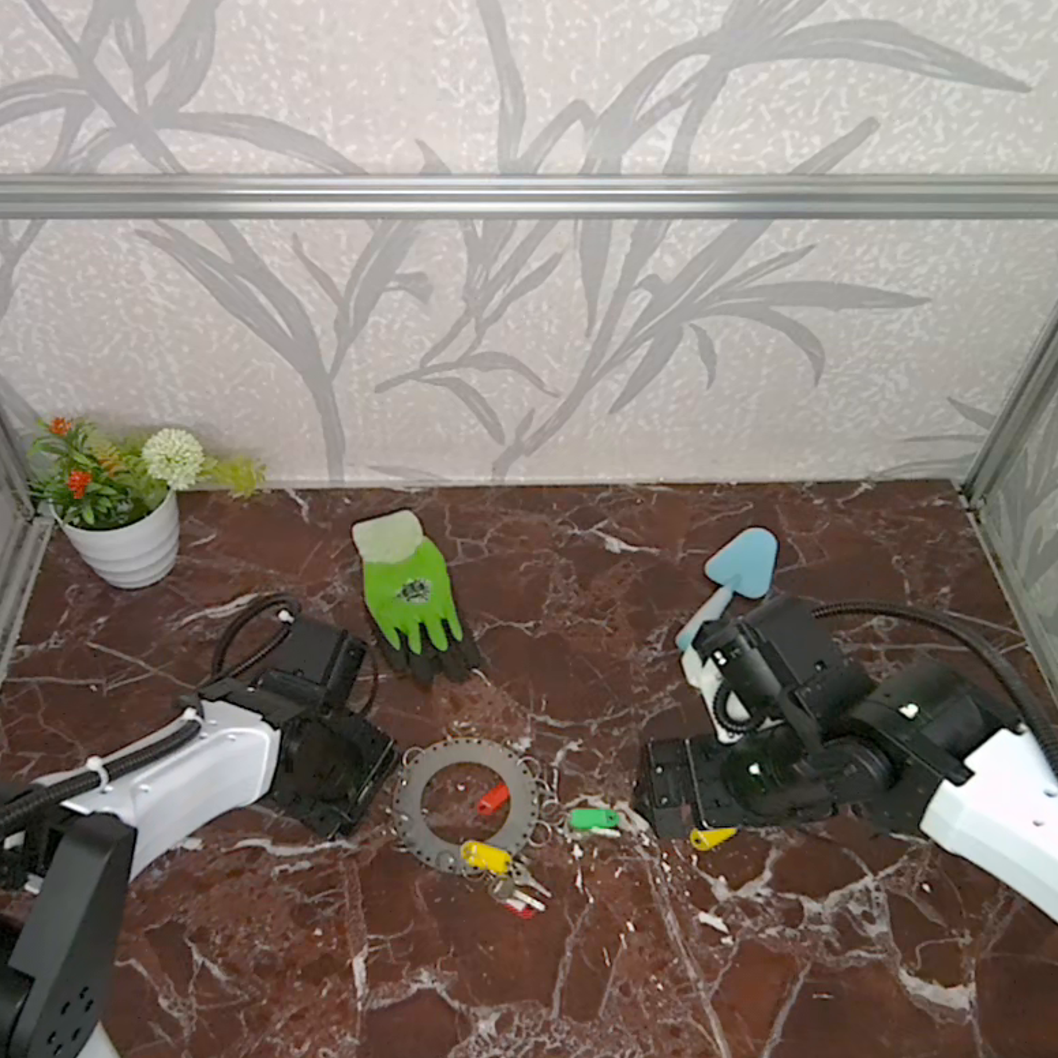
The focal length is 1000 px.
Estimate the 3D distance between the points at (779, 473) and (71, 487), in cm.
83.9
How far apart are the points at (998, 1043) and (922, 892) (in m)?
0.131
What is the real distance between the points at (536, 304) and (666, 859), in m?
0.587
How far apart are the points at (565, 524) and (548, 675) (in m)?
0.216
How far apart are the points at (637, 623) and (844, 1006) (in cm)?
42.6
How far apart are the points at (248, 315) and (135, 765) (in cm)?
65.2
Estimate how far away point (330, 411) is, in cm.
119.0
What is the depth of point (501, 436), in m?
1.216
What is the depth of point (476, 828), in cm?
95.0
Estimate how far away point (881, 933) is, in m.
0.889
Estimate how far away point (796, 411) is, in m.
1.196
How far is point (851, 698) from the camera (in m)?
0.590
